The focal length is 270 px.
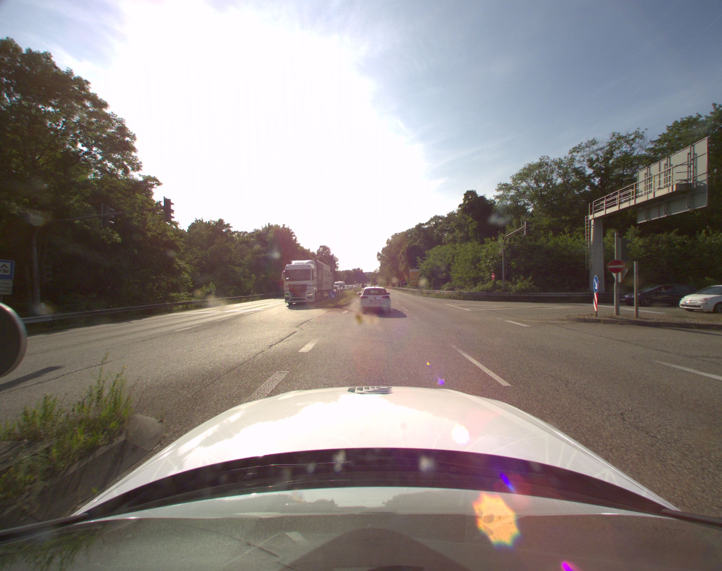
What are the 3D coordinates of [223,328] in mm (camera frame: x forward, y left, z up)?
(10511, 5543, -1701)

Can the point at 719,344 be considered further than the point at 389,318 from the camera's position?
No

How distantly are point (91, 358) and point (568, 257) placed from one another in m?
32.8

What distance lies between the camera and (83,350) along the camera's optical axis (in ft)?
24.0

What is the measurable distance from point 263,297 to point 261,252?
1868 cm

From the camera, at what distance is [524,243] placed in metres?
26.5

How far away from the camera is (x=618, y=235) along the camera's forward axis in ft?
105

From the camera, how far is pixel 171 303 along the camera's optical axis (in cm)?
2181

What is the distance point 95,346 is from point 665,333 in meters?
17.3

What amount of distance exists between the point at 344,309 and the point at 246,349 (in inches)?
410

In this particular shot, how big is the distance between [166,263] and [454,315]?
25.3m

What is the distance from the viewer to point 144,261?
24406 mm

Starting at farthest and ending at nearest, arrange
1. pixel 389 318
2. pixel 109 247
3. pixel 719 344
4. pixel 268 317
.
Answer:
pixel 109 247, pixel 268 317, pixel 389 318, pixel 719 344

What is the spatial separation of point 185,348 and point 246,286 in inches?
1456

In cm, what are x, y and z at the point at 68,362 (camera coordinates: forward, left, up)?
(604, 665, -172)

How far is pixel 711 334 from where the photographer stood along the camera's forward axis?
8428mm

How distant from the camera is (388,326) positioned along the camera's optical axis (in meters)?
9.91

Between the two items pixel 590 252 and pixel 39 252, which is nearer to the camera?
pixel 39 252

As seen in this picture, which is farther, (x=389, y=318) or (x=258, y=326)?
(x=389, y=318)

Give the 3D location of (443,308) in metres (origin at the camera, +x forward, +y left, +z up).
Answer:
(16.89, -4.87, -1.53)

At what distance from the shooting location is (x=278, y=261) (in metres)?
53.0

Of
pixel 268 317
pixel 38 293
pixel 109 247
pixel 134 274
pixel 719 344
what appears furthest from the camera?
pixel 134 274

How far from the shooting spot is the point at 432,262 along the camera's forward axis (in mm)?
45663
